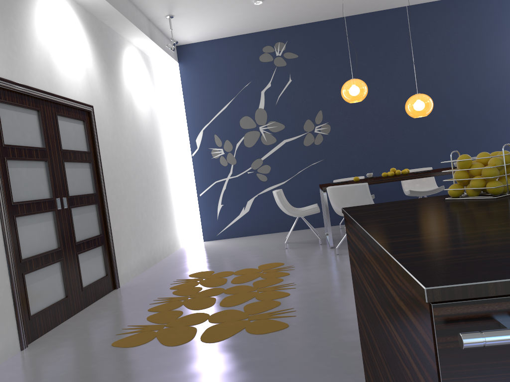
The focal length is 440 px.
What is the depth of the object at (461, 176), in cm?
160.1
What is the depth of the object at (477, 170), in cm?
157.2
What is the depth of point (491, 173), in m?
1.480
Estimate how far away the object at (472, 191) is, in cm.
158.7
